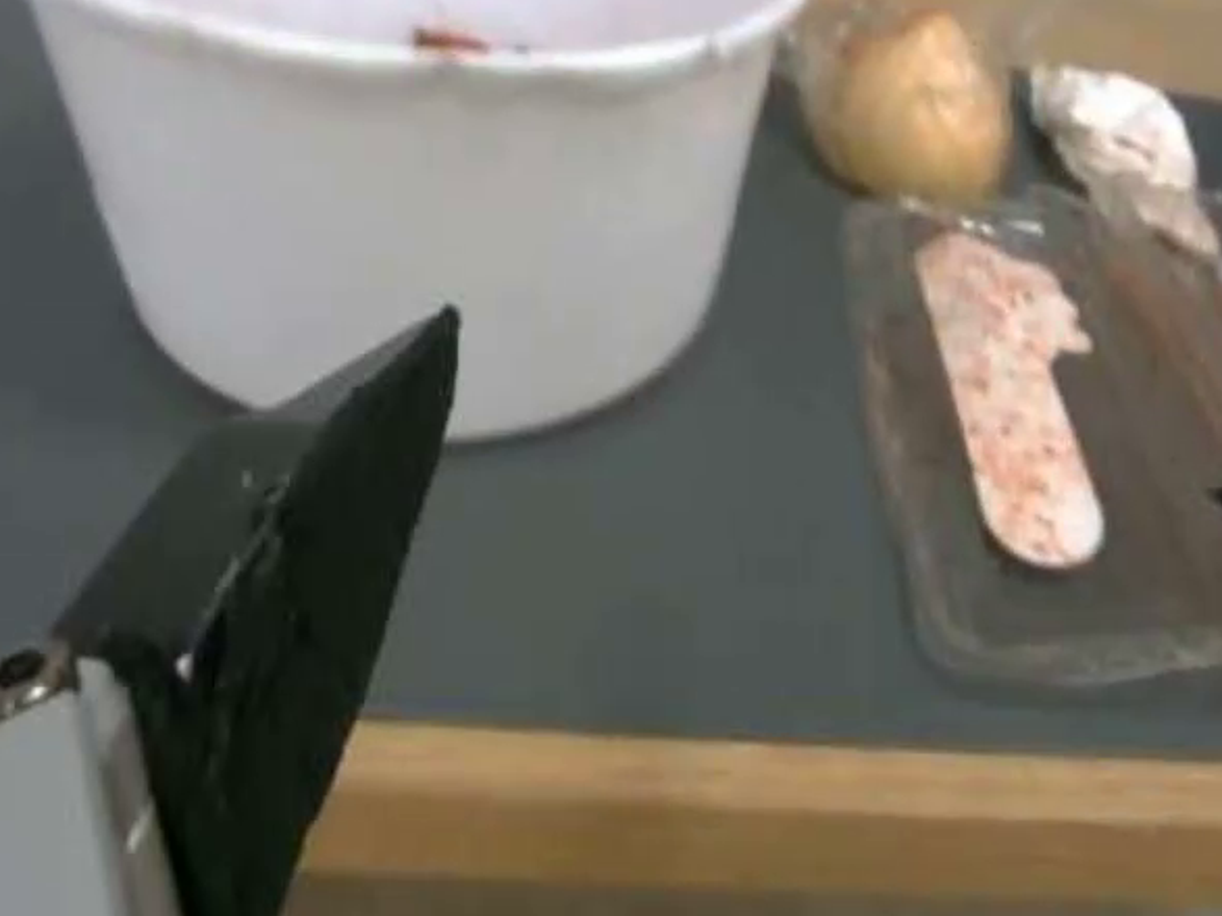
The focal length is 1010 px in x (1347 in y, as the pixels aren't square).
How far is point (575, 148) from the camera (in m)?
0.25
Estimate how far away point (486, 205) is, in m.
0.25
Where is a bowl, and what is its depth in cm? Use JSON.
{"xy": [390, 92], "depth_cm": 22.4}
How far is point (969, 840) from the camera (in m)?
0.24
